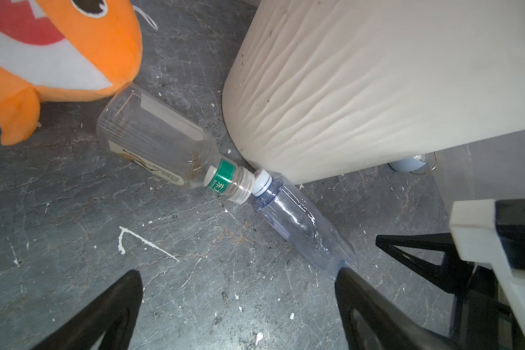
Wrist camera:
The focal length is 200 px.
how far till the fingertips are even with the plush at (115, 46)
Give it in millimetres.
131 millimetres forward.
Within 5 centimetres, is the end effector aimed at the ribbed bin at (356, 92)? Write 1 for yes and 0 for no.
0
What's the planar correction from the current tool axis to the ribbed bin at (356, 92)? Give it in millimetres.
To line the gripper up with the ribbed bin at (356, 92) in its own frame, it should move 82 millimetres to the right and 69 millimetres up.
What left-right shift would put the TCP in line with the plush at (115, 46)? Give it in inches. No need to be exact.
For the plush at (115, 46): 4 inches to the left.
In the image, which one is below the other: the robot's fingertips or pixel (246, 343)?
In the image, pixel (246, 343) is below the robot's fingertips.
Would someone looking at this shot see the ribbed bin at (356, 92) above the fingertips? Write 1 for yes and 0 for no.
1.
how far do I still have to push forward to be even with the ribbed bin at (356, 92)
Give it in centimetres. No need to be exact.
8 centimetres from the fingertips.
